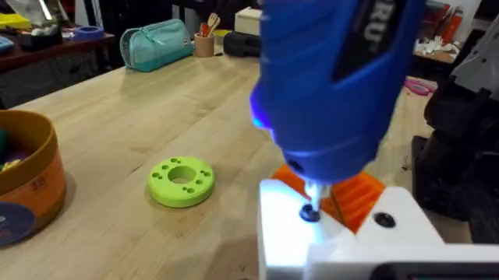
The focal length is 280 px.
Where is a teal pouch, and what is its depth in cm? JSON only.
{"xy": [156, 43], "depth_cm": 72.5}
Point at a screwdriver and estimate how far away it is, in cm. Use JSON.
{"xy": [335, 86], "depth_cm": 9.5}
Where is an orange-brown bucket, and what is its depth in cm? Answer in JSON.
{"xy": [28, 175], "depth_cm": 28.0}
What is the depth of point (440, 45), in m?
1.73
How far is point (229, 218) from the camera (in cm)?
35.5
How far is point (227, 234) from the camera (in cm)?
33.5
